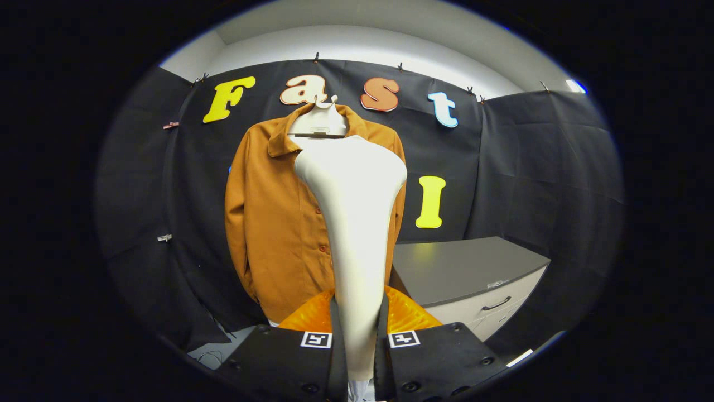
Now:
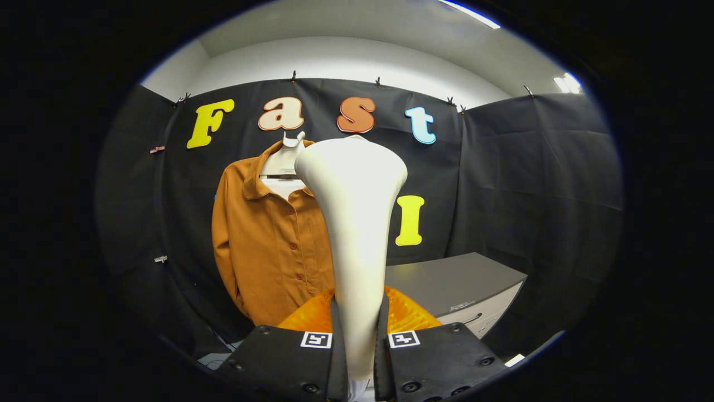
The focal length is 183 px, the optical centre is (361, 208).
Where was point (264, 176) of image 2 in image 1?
[292, 135]
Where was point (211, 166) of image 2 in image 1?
[228, 139]
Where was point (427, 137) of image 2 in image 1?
[449, 120]
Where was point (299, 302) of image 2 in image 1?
[318, 280]
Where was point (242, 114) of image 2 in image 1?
[263, 89]
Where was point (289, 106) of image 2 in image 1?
[312, 83]
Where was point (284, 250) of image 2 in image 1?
[307, 215]
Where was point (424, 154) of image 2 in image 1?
[446, 136]
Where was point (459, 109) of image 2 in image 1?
[479, 99]
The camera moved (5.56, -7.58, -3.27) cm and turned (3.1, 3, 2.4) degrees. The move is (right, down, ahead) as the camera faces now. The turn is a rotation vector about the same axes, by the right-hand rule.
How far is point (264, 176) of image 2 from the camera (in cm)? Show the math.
In image 1: (292, 135)
Lens distortion: too large to triangulate
Depth ≈ 41.2 cm
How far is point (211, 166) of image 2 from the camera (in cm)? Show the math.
In image 1: (228, 139)
Lens distortion: too large to triangulate
Depth ≈ 65.6 cm
